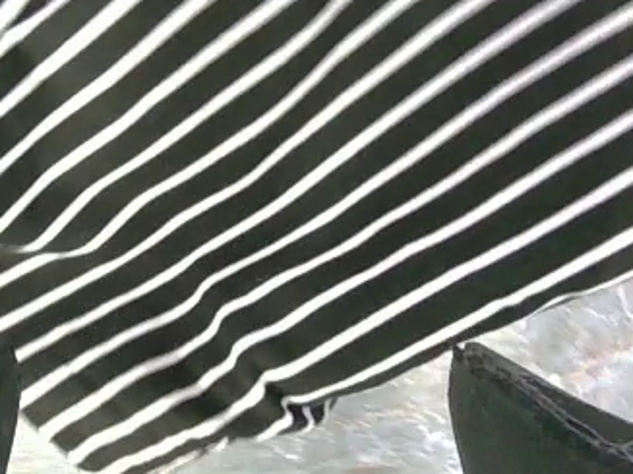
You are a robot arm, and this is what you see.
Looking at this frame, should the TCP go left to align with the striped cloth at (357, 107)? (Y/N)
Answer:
N.
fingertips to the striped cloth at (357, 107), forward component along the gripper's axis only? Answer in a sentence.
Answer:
Only counting the approach direction, the striped cloth at (357, 107) is forward of the fingertip plane by 0.066 metres.
